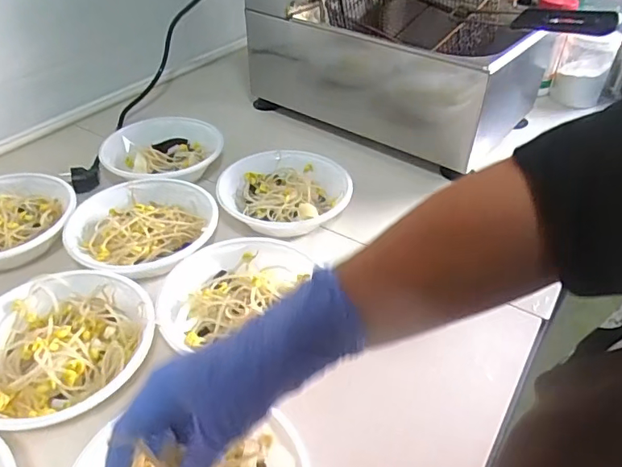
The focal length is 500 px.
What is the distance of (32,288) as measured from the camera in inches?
19.71

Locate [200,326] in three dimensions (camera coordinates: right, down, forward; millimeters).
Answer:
(-108, 90, 483)

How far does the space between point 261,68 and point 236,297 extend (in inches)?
28.13

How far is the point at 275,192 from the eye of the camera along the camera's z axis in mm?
657

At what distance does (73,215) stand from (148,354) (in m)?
0.248

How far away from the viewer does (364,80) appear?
0.954m

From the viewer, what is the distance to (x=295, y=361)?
0.909 ft

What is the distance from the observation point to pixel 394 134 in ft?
2.908

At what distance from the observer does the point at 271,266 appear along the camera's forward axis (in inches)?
21.52

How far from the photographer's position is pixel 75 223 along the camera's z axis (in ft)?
1.985

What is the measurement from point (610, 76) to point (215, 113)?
744 millimetres

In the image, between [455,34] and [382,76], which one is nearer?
[455,34]

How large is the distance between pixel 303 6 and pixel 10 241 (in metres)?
0.567

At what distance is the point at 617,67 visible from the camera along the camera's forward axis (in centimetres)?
91.2

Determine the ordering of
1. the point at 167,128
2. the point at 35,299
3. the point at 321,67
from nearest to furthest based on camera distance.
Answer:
the point at 35,299
the point at 167,128
the point at 321,67

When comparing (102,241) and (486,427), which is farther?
(102,241)

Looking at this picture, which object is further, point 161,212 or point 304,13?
point 304,13

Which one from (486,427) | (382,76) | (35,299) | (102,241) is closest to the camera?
(486,427)

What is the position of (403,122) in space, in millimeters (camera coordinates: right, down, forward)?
(165, -198, 889)

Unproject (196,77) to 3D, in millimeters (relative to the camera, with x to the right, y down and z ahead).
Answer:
(-243, -333, 1063)

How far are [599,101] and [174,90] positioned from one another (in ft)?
2.746

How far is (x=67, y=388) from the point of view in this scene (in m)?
0.427

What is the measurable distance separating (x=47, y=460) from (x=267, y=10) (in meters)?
0.735
